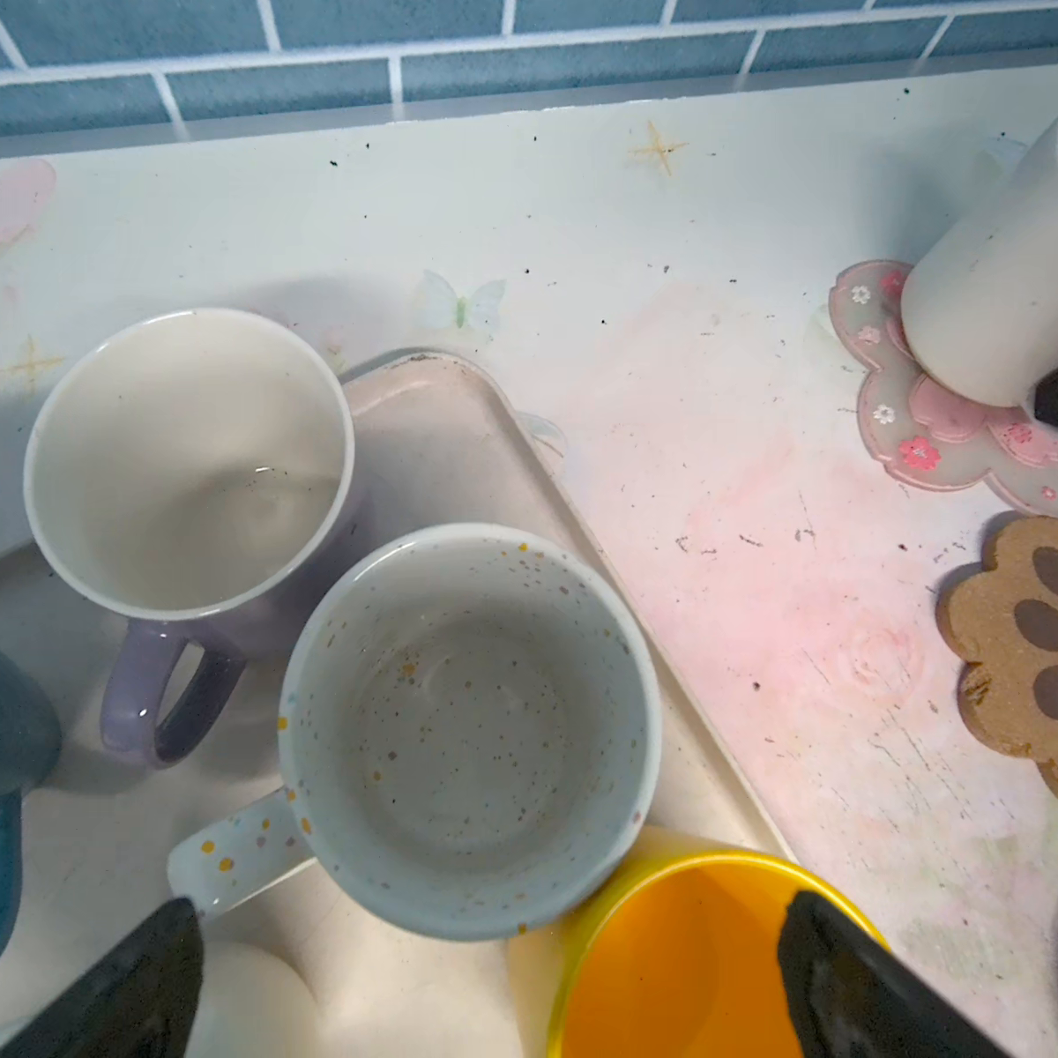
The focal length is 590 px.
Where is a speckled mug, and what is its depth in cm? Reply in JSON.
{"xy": [469, 724], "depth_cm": 22.7}
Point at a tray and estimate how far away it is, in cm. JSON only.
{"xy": [443, 430], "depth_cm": 26.5}
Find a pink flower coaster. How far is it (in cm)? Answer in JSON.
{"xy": [965, 448], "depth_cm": 27.9}
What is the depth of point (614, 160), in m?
0.318
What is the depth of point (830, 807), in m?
0.232
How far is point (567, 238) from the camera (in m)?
0.301
